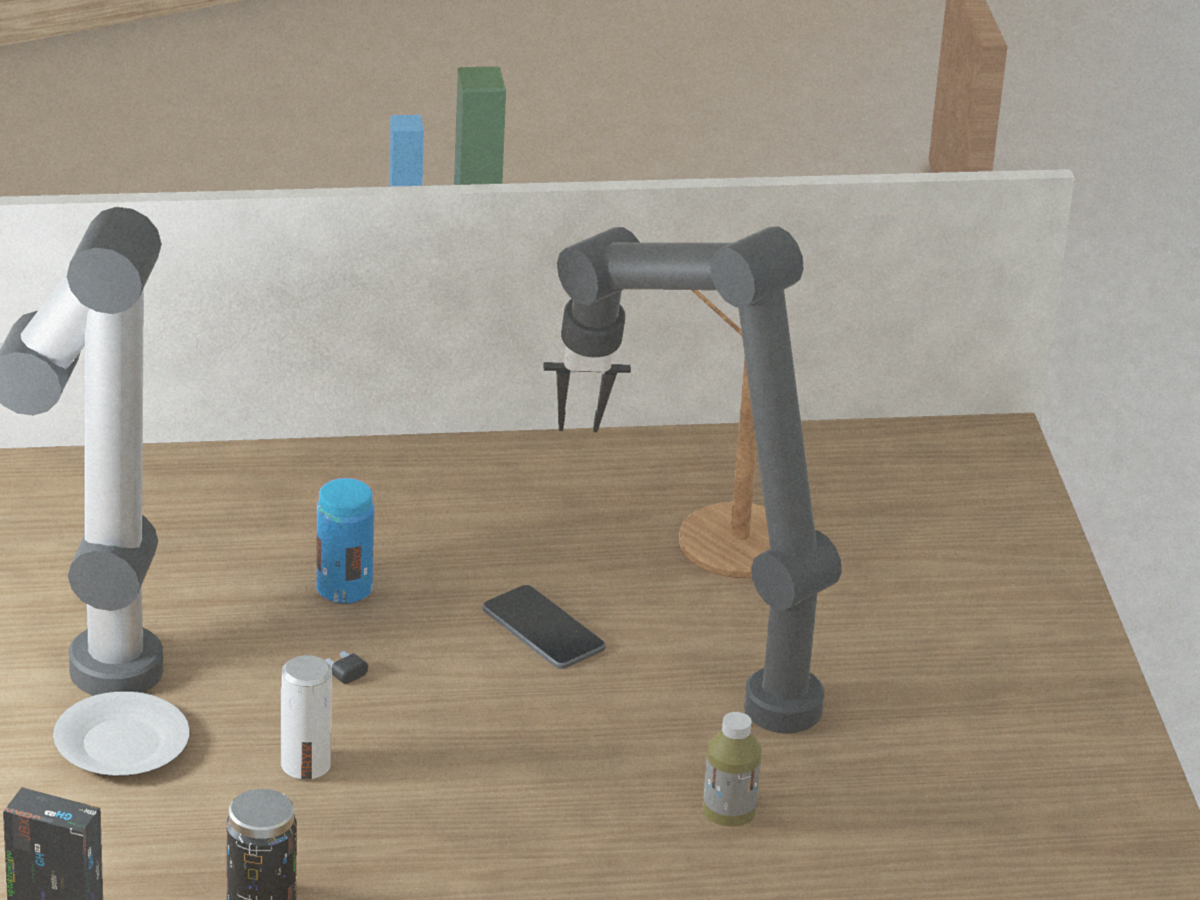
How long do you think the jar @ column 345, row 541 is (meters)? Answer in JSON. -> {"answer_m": 0.15}
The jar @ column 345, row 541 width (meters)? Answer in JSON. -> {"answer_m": 0.06}
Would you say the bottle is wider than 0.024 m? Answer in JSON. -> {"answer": true}
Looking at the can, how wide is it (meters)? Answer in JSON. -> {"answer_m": 0.05}
